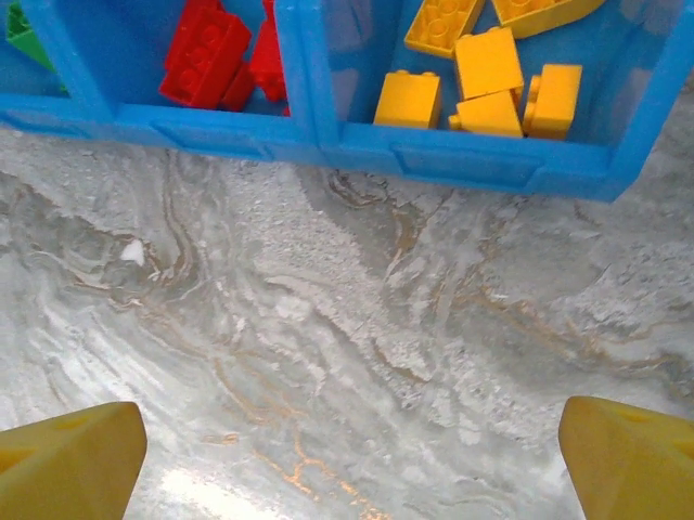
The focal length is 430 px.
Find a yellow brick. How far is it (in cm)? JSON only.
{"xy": [410, 96], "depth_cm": 24.1}
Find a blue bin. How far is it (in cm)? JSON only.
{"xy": [632, 46], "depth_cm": 18.8}
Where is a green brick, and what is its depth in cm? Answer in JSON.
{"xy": [20, 37], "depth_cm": 29.1}
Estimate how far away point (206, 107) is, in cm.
27.4
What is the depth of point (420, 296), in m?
0.25
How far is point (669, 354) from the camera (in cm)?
21.3
